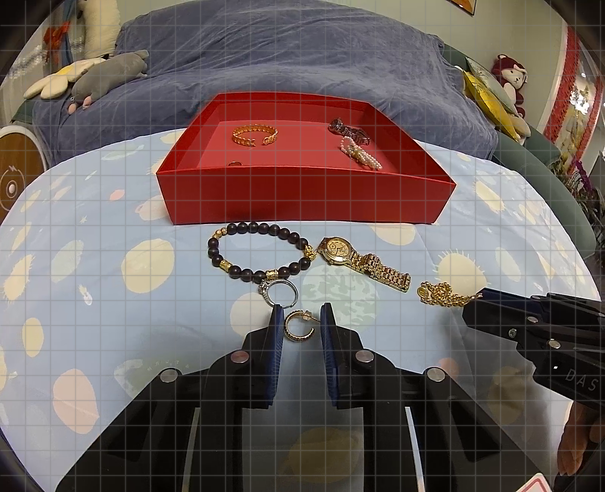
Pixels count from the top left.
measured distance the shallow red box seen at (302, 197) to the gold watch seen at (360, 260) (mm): 62
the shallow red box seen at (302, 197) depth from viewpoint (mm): 166
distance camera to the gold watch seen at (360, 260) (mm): 164
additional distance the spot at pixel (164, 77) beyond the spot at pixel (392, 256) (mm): 450
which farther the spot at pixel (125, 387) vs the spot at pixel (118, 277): spot at pixel (118, 277)
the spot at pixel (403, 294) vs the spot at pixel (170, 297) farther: spot at pixel (403, 294)
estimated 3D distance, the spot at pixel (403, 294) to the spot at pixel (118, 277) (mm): 207
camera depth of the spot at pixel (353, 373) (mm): 72
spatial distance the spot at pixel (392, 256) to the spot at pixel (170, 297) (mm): 162
